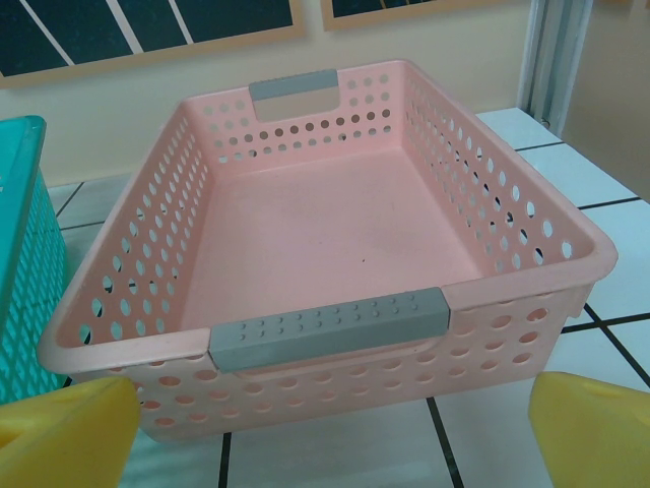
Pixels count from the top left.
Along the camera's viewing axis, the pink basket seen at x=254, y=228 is 12.7in out.
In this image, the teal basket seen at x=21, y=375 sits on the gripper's left.
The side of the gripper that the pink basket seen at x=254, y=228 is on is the left.
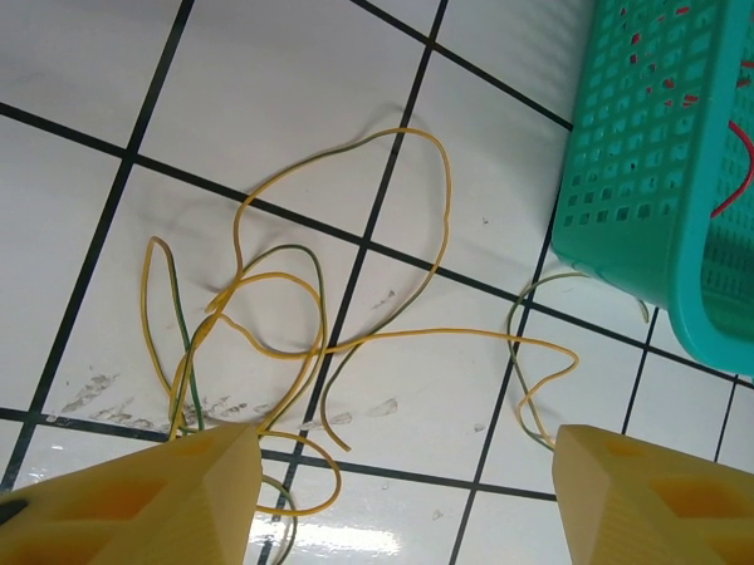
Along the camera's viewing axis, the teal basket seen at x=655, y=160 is 7.9in out.
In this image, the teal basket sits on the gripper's right.
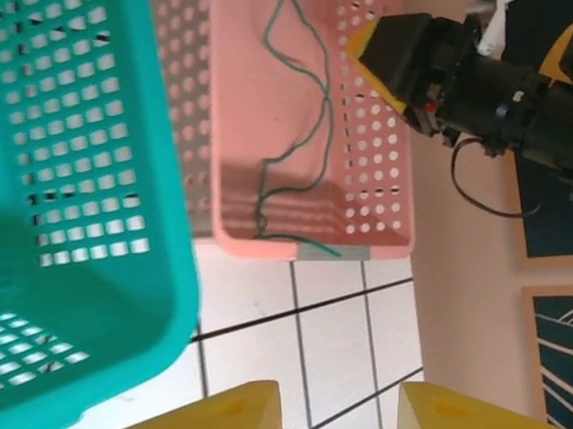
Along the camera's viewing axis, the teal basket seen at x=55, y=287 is 10.3in out.
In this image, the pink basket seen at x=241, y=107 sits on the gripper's left.
